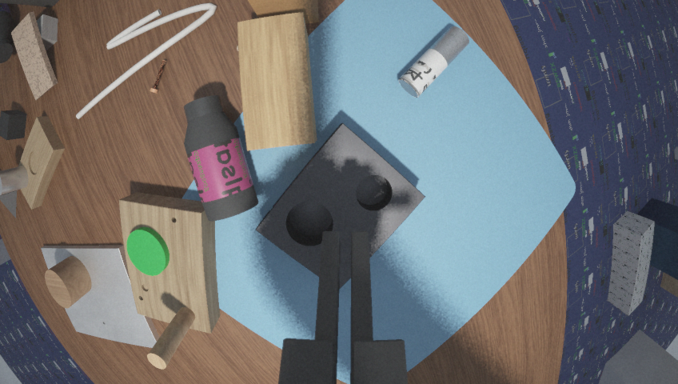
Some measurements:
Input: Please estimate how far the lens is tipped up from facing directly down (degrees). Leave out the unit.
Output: 13
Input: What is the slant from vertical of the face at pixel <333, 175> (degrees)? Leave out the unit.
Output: 90
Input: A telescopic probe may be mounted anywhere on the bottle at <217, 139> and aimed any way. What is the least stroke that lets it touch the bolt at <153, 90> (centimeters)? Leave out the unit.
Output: 5
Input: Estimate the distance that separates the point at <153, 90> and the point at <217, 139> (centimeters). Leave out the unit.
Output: 10
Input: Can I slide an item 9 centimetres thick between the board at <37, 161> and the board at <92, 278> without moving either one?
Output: no
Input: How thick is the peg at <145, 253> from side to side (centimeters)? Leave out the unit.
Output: 4
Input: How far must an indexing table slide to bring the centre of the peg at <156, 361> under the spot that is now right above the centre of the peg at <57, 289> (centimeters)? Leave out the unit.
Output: 18
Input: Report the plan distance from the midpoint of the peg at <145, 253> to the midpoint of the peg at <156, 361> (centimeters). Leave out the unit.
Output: 7
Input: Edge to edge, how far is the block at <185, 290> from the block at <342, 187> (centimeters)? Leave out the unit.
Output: 4
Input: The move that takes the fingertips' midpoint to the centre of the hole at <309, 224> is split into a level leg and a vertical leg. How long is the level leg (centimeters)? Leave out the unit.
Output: 3
